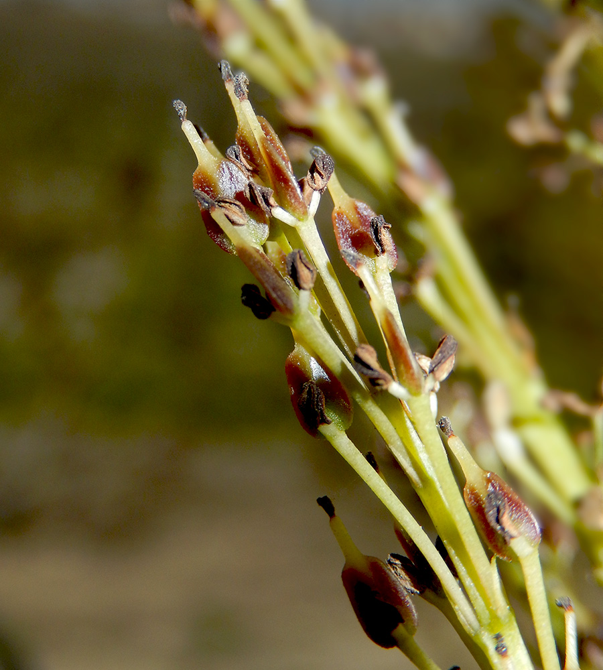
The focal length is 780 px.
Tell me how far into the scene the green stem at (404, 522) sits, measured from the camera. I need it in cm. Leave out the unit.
3.4
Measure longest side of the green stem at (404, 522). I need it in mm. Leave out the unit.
11
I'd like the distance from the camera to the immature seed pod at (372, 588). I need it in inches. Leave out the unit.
1.4
